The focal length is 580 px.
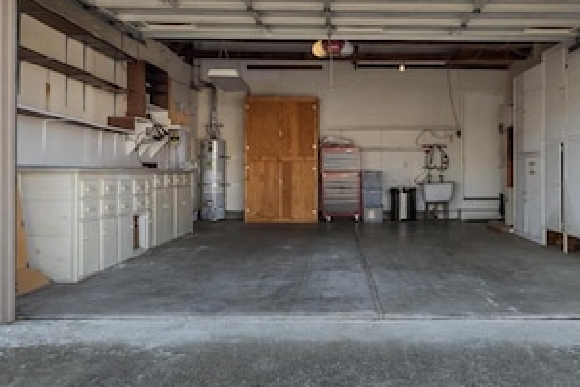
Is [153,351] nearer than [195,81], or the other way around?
[153,351]

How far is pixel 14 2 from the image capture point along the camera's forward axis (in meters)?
4.26

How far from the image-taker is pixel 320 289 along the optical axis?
205 inches

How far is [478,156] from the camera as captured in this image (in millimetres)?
12363

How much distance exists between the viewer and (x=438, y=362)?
333 cm

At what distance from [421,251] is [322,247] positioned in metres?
1.35

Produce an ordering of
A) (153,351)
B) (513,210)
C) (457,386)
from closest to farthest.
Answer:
(457,386) < (153,351) < (513,210)

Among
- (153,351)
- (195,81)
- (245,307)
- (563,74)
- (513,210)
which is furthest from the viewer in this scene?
(195,81)

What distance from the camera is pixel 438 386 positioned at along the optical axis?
3.01 metres

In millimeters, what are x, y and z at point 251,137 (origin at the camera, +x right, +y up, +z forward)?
(-753, 1185, 12100)

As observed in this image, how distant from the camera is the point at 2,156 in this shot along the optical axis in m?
4.22

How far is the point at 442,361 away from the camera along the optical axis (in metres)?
3.35

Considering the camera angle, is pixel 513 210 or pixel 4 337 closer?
pixel 4 337

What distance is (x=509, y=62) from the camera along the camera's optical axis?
35.3 feet

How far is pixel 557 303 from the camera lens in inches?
178

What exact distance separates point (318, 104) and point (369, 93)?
3.82ft

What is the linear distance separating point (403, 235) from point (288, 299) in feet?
16.3

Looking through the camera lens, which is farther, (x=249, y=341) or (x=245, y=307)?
(x=245, y=307)

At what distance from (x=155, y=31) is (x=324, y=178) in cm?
567

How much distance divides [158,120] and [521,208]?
5.88m

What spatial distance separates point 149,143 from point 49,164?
2636 millimetres

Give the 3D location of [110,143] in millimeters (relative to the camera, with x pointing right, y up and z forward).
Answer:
(-2363, 701, 8065)

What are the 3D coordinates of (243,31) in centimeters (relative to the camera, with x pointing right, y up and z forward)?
(-53, 195, 688)
